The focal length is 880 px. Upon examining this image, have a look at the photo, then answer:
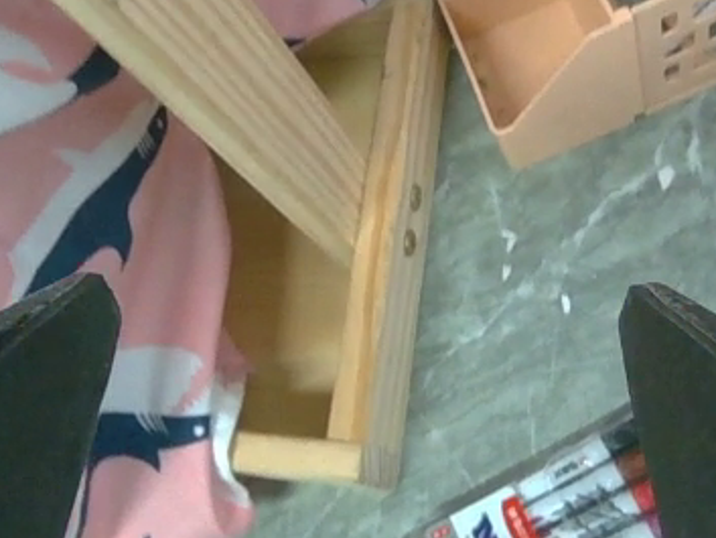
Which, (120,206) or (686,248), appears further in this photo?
(686,248)

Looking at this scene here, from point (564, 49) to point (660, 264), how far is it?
12.1 centimetres

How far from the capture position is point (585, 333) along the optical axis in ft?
1.283

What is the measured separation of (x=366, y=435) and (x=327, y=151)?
0.115 m

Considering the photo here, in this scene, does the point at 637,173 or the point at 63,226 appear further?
the point at 637,173

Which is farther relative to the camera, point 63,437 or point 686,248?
point 686,248

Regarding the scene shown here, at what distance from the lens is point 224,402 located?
0.382m

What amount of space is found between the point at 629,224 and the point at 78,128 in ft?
0.792

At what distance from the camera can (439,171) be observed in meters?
0.439

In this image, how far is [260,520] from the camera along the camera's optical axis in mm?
419

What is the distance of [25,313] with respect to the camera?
0.410ft

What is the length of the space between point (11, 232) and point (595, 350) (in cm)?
24.3

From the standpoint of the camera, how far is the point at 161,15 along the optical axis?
0.801ft

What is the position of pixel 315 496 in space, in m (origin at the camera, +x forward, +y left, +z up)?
(0.413, 0.019, -0.103)

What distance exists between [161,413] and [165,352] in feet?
0.084

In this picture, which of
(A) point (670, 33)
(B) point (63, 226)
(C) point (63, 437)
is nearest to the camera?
(C) point (63, 437)

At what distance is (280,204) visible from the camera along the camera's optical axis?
1.115 ft

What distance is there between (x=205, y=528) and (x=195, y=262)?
0.110m

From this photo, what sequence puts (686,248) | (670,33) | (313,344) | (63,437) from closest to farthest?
(63,437) < (670,33) < (686,248) < (313,344)

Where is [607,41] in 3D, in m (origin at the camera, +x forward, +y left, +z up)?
(0.343, -0.100, 0.091)

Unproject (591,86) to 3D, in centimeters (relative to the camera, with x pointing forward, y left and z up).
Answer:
(37.0, -10.1, 7.9)

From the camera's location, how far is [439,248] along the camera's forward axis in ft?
1.404

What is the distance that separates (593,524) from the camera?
355 mm
